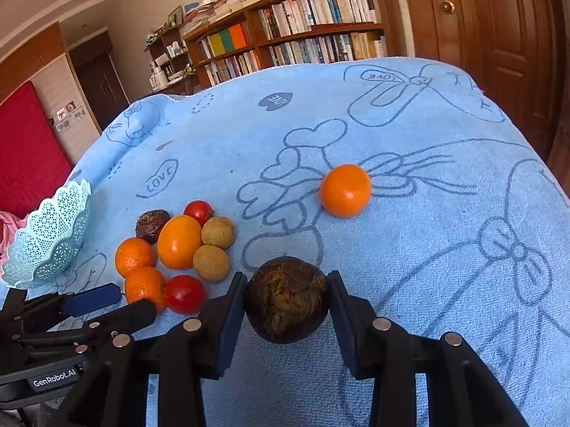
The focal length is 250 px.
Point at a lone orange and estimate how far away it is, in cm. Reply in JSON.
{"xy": [345, 190], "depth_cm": 16.5}
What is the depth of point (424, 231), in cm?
15.1
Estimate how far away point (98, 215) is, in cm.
29.6
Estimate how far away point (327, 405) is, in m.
0.10
